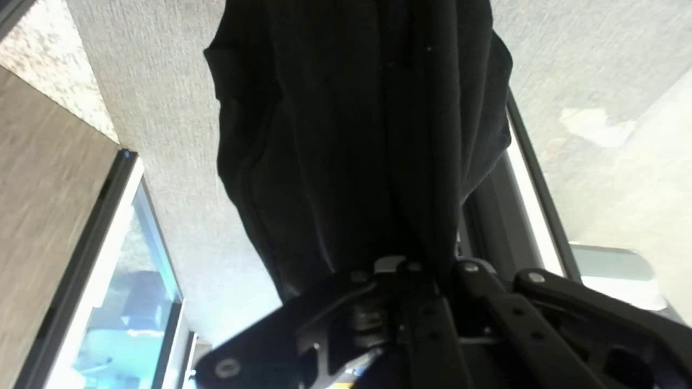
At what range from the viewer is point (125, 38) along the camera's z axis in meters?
1.51

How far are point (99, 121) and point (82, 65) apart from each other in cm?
32.5

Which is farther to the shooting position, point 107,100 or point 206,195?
point 206,195

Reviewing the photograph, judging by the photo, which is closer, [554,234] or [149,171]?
[554,234]

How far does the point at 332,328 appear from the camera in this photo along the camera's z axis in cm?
10.5

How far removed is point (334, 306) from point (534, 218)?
439 millimetres

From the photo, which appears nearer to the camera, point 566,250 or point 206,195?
point 566,250

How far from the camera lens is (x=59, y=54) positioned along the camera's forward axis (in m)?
1.58

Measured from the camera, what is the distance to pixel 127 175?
2067mm

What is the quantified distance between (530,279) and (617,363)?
0.03m

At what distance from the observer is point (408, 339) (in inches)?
3.44

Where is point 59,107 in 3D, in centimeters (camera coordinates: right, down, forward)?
(-129.4, -40.0, 178.5)

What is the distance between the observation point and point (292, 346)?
92mm

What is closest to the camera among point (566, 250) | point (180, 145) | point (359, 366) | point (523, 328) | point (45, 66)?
point (523, 328)

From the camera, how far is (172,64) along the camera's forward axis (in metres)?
1.60

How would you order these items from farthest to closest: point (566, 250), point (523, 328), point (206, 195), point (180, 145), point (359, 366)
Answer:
point (206, 195) → point (180, 145) → point (566, 250) → point (359, 366) → point (523, 328)

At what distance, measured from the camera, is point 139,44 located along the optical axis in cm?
153.3

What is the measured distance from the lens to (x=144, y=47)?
5.057ft

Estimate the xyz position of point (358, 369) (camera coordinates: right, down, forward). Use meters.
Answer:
(0.003, 0.051, 0.117)

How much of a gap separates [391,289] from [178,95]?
1.84m

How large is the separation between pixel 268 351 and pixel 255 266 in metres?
3.10

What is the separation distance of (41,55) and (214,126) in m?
0.70

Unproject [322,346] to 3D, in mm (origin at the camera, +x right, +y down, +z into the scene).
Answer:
(-6, 39, 102)
